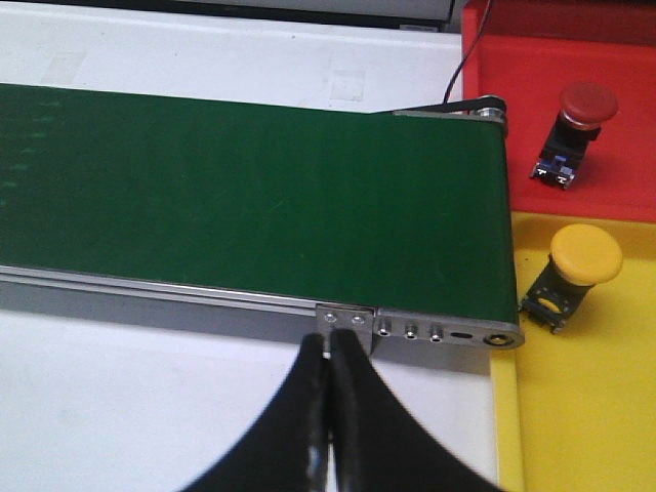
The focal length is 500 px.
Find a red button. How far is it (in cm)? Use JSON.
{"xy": [588, 103], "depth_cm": 34.7}
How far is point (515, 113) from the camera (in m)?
0.452
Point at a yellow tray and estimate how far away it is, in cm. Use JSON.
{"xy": [577, 388], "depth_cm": 31.9}
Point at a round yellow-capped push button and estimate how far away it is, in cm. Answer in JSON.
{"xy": [586, 255], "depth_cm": 28.4}
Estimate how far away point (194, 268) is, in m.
0.294
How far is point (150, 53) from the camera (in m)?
0.509
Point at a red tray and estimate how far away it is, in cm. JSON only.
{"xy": [525, 66], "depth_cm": 48.4}
